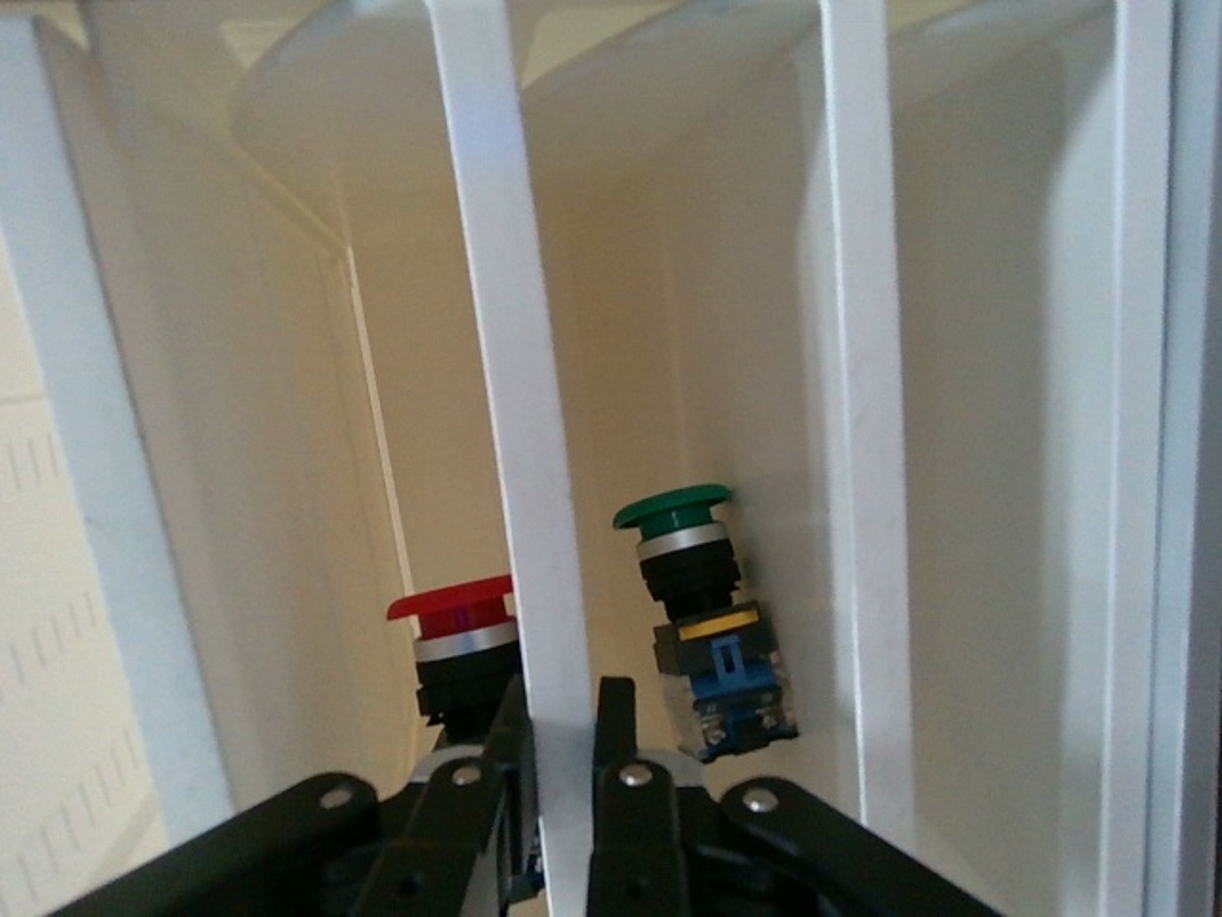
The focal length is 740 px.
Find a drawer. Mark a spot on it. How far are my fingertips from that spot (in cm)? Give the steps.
Where the fingertips would meet: at (570, 746), depth ≈ 16.4 cm
Drawer: at (514, 440), depth ≈ 12.6 cm
Ahead = object depth − fingertip depth = 12.6 − 16.4 = -3.8 cm
Right of the fingertips ≈ -0.7 cm
Down from the fingertips ≈ -6.7 cm
Distance = √(ahead² + right² + down²) = √((-3.8)² + (-0.7)² + (-6.7)²) = 7.7 cm
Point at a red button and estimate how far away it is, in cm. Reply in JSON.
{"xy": [459, 640], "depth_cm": 21.2}
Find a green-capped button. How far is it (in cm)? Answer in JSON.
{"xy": [699, 614], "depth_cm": 21.9}
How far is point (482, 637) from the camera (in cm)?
21.3
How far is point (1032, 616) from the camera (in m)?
0.21
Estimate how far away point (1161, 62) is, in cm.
14.9
